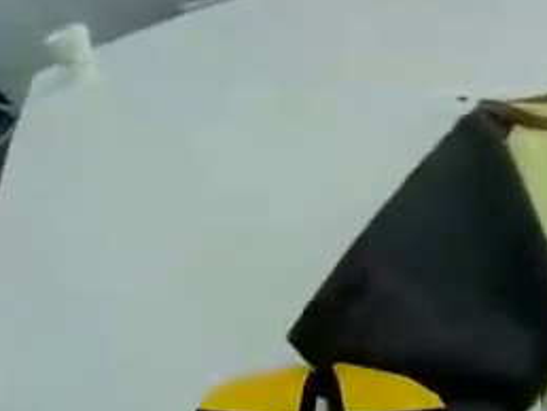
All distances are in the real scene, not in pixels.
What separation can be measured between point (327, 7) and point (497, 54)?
32.0 centimetres

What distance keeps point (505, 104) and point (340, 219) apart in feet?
0.633

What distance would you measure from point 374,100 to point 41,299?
0.352 metres

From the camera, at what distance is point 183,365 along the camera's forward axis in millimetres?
253

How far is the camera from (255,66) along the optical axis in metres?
0.543

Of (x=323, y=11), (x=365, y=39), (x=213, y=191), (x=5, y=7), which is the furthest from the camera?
(x=5, y=7)

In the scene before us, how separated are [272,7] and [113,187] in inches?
19.13

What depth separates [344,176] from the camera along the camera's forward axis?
35.1 centimetres

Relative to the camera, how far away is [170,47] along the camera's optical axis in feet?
2.224

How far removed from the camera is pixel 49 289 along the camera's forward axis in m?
0.322

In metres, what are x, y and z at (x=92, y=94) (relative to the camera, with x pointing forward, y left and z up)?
(0.605, 0.267, 0.156)

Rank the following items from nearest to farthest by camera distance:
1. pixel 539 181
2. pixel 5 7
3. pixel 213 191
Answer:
pixel 539 181 → pixel 213 191 → pixel 5 7

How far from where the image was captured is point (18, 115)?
62.92 inches

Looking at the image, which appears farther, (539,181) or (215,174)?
(215,174)

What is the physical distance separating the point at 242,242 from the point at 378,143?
0.483 feet

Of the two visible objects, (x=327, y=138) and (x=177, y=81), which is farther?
(x=177, y=81)

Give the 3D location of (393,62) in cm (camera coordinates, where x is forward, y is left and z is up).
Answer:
(48.2, -13.6, 16.2)

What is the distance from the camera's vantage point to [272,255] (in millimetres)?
305

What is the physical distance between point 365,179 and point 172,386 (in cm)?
20.7

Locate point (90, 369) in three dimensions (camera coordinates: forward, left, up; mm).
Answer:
(261, 119, -107)

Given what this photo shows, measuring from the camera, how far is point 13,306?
31.4cm

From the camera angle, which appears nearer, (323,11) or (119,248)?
(119,248)

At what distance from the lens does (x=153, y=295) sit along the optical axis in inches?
11.79
